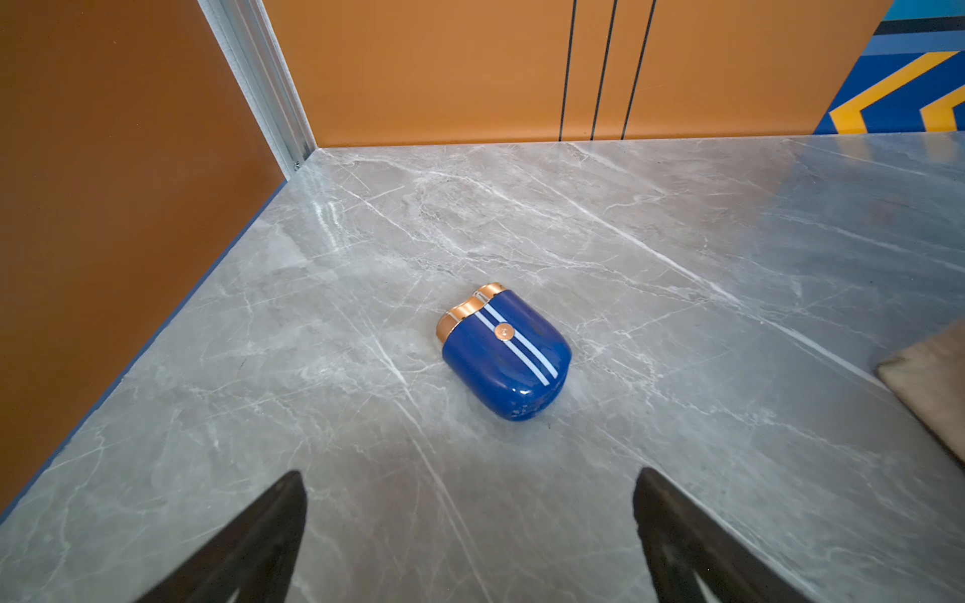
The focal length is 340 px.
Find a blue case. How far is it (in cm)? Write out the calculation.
Location: (507, 353)
Endpoints: (462, 303), (551, 401)
Size in pixels = sqrt((551 - 462)^2 + (401 - 303)^2) = 132 px
True size ≈ 6.6 cm
Distance = focal length * true size / size in pixels = 340 * 6.6 / 132 = 17.0 cm
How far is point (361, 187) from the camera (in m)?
0.341
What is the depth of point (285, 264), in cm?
27.4
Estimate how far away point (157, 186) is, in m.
0.278
